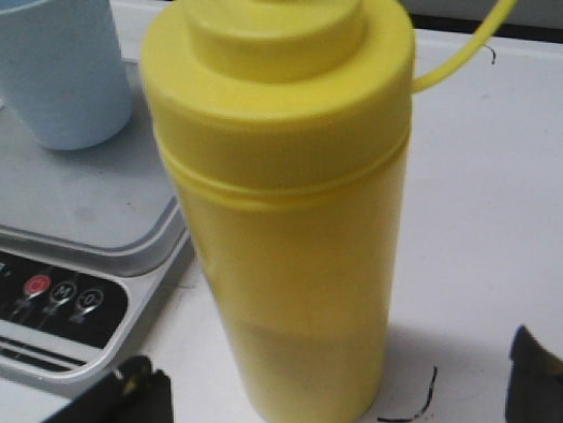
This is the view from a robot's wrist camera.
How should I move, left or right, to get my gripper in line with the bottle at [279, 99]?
left
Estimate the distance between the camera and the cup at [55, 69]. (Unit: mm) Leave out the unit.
242
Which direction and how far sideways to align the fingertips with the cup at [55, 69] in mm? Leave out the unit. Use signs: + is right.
-127
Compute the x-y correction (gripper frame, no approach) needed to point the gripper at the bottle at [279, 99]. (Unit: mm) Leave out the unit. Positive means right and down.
-12, -61
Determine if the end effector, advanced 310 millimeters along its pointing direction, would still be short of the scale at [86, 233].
No.
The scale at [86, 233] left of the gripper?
Yes.
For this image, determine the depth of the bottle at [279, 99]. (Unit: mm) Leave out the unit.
103
